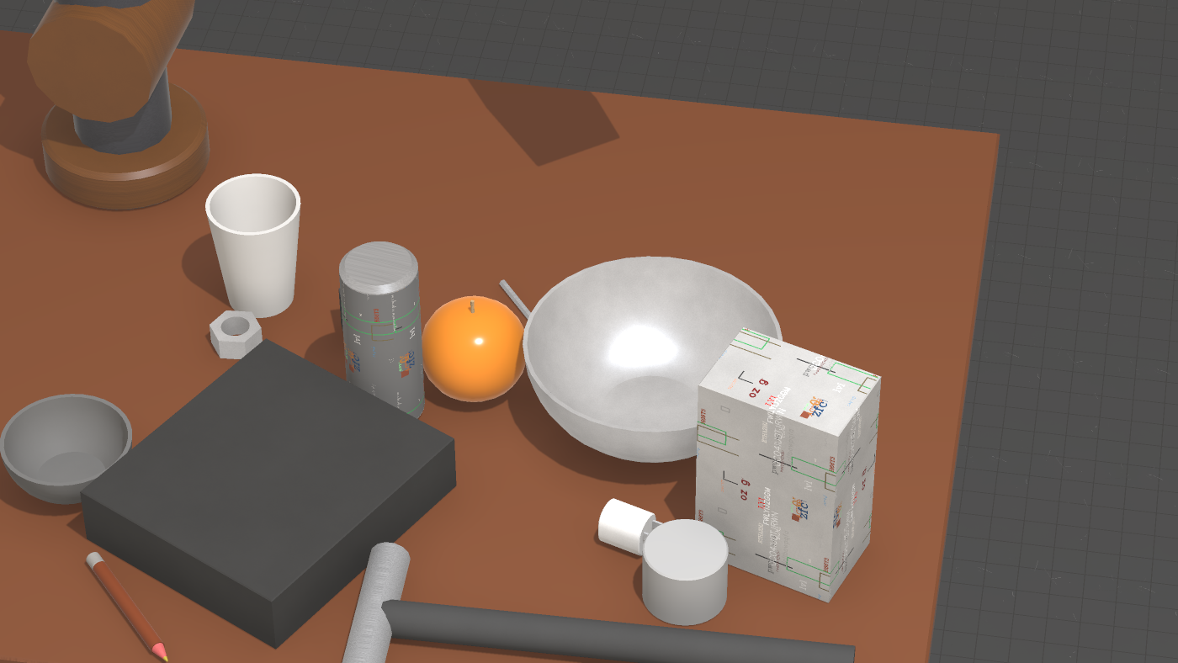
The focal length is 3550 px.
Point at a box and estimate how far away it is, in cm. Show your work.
Position in the image: (269, 491)
Endpoints: (163, 583), (372, 394)
Apparent size = √((372 - 163)² + (583 - 394)²) = 282 px
Physical size ≈ 19.5 cm
Depth = focal length × physical size / apparent size = 3550 × 19.5 / 282 = 245.5 cm
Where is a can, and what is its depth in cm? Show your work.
Position in the image: (383, 324)
Endpoints: (377, 241), (385, 401)
Apparent size = √((385 - 377)² + (401 - 241)²) = 160 px
Physical size ≈ 11.3 cm
Depth = focal length × physical size / apparent size = 3550 × 11.3 / 160 = 250.7 cm
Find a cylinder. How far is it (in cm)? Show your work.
Position in the image: (685, 572)
Endpoints: (683, 624), (686, 519)
Apparent size = √((686 - 683)² + (624 - 519)²) = 105 px
Physical size ≈ 6.9 cm
Depth = focal length × physical size / apparent size = 3550 × 6.9 / 105 = 233.3 cm
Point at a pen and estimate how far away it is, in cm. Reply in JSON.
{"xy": [126, 605], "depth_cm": 231.3}
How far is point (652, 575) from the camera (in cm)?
229.2
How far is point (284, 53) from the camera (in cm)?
392.4
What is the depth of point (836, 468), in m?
2.24
